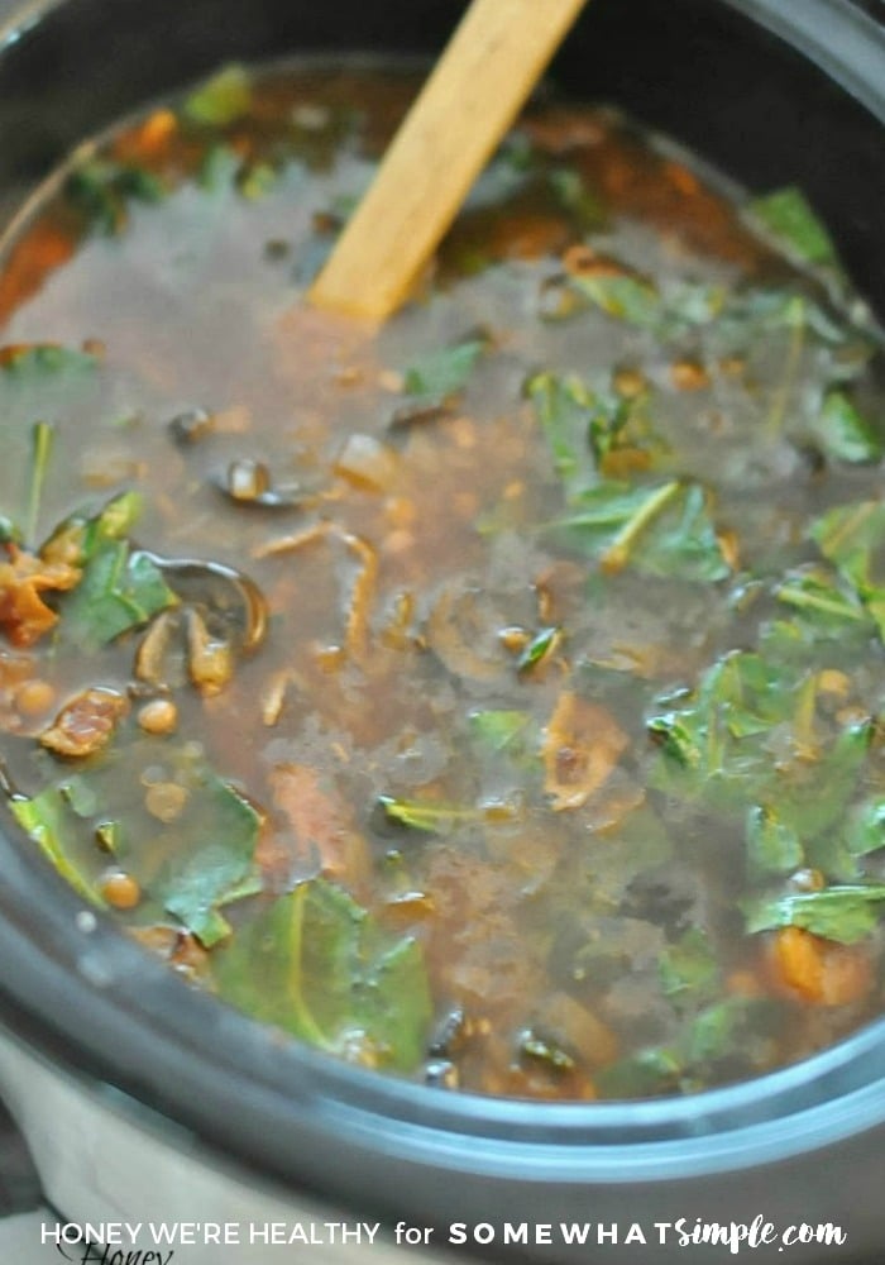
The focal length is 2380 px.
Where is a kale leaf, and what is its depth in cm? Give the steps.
Pixel: (329, 977)
Endpoints: (238, 931), (427, 1027)
Size in pixels = √((427 − 238)² + (1027 − 931)²) = 212 px
Real size ≈ 4.4 cm
Distance from the camera = focal length × real size / size in pixels = 2380 × 4.4 / 212 = 49.4 cm
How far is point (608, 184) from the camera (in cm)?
63.2
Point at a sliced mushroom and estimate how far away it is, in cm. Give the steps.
Pixel: (201, 626)
Endpoints: (159, 688), (237, 571)
Size in pixels = √((237 − 159)² + (688 − 571)²) = 141 px
Real size ≈ 3.2 cm
Distance from the camera = focal length × real size / size in pixels = 2380 × 3.2 / 141 = 54.0 cm
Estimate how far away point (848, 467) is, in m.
0.583
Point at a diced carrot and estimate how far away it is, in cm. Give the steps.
Pixel: (819, 968)
Endpoints: (770, 953), (871, 984)
Size in pixels = √((871 − 770)² + (984 − 953)²) = 106 px
Real size ≈ 2.3 cm
Distance from the camera = focal length × real size / size in pixels = 2380 × 2.3 / 106 = 51.6 cm
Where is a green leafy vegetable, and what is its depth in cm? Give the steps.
Pixel: (148, 840)
Endpoints: (17, 800), (254, 870)
Size in pixels = √((254 − 17)² + (870 − 800)²) = 247 px
Real size ≈ 5.3 cm
Distance from the camera = focal length × real size / size in pixels = 2380 × 5.3 / 247 = 51.1 cm
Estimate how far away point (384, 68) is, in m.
0.646
